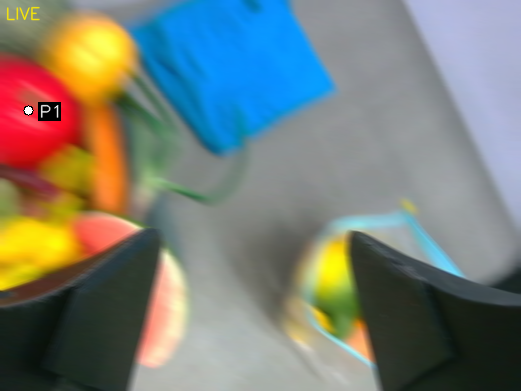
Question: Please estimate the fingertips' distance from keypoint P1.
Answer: 0.188 m

